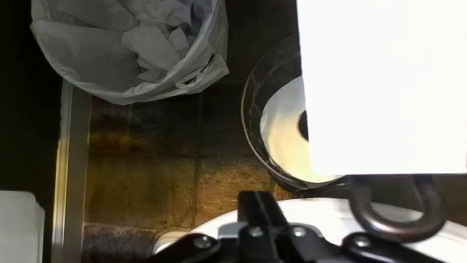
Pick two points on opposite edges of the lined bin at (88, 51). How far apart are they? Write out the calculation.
Real span: about 27.4 cm
Edge pixels: (37, 41), (226, 41)
Span in pixels = 226 - 37 = 189 px
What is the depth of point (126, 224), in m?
0.793
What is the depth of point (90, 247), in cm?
81.2
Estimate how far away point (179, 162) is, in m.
0.772
